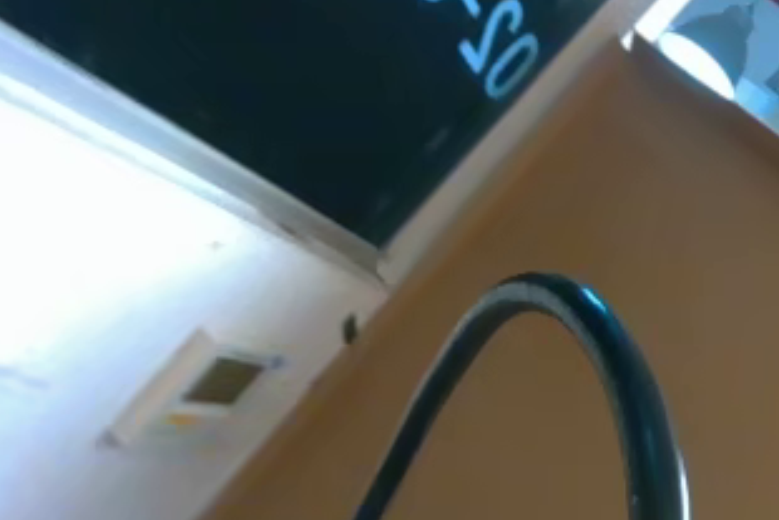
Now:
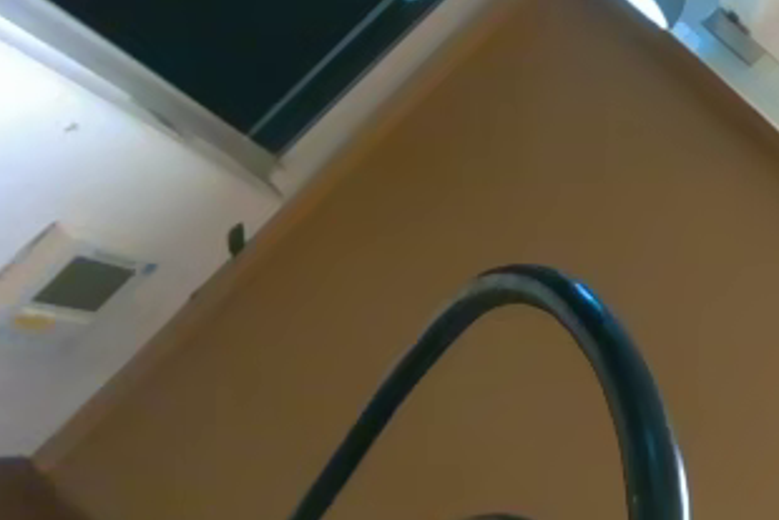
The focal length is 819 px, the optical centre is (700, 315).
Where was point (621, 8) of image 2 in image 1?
[687, 84]
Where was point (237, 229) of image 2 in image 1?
[350, 320]
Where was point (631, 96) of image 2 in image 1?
[705, 168]
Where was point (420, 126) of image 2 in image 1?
[510, 212]
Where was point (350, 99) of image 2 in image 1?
[445, 191]
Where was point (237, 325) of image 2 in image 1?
[353, 408]
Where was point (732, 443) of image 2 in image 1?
out of view
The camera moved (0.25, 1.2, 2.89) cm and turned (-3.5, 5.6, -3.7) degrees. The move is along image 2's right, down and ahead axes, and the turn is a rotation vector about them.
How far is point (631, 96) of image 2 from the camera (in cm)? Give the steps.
Same point in image 1: (705, 168)
Lens distortion: small
With the camera's turn undone = (705, 168) rotated by (3.5, -5.6, 3.7) degrees = (636, 113)
Shift in y = 113 - 96 = 17 px
Pixels from centre = 113 - 315 = -202 px
Depth = (focal length * move down - pixels from centre * move ahead) / shift = (819 * 1.2 - (-202) * 2.89) / 17 = (982.8 - (-583.78)) / 17 = 1566.58 / 17 = 92.2 cm
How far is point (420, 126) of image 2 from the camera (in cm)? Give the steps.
Same point in image 1: (510, 212)
Lens distortion: small
With the camera's turn undone = (510, 212) rotated by (3.5, -5.6, 3.7) degrees = (430, 142)
Shift in y = 142 - 126 = 16 px
Pixels from centre = 142 - 315 = -173 px
Depth = (focal length * move down - pixels from centre * move ahead) / shift = (819 * 1.2 - (-173) * 2.89) / 16 = (982.8 - (-499.97)) / 16 = 1482.77 / 16 = 92.7 cm
